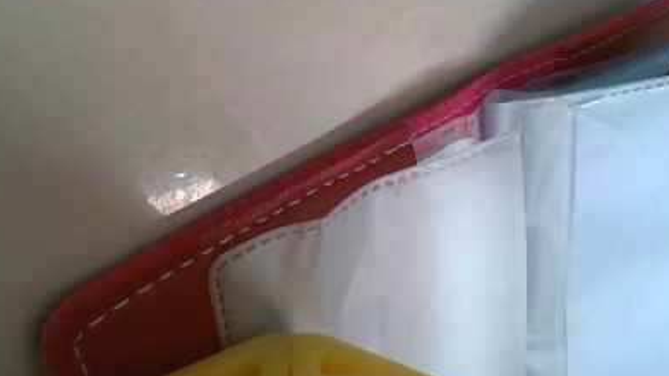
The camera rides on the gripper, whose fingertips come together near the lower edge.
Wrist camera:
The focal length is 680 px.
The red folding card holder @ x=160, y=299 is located 1.1 in from the end effector's fingertips.
